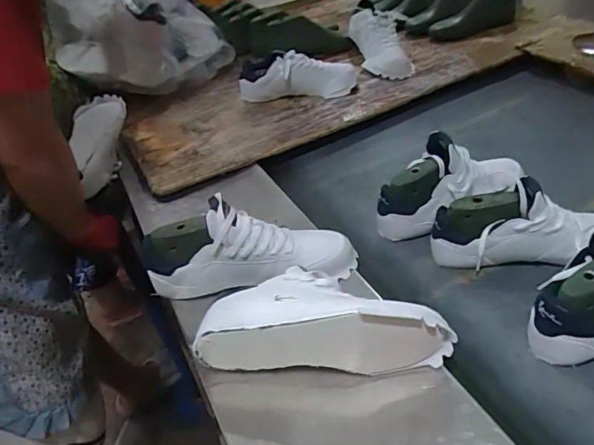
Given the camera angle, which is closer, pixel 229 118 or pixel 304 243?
pixel 304 243

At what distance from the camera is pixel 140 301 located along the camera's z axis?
1569mm

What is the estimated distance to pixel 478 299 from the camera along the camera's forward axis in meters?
0.62

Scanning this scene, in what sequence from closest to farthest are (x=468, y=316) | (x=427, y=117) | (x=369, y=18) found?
(x=468, y=316)
(x=427, y=117)
(x=369, y=18)

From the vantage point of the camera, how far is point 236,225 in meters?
0.59

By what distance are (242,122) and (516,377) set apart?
28.72 inches

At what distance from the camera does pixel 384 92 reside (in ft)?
3.41

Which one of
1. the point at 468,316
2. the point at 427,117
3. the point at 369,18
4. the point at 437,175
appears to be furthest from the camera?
the point at 369,18

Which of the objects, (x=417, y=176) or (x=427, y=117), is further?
(x=427, y=117)

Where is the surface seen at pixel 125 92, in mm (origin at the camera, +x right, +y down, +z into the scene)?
(-424, -322, 1176)

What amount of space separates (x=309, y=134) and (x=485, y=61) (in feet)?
1.56

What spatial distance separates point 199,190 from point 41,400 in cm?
42.8

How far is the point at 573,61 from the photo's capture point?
100.2 centimetres

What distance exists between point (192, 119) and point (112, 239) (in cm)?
35.2

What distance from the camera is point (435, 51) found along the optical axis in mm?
1148

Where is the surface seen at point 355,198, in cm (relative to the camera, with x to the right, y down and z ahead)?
(10.3, -4.2, 81.3)

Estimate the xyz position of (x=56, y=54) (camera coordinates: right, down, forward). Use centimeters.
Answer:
(-56.4, -39.6, 112.8)

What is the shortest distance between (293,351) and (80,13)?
3.450ft

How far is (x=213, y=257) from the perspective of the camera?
0.60 metres

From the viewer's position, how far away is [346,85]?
105.6 cm

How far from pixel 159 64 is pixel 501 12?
88.8 cm

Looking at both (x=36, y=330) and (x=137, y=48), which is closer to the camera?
(x=36, y=330)

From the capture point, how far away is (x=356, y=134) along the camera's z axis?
38.16 inches
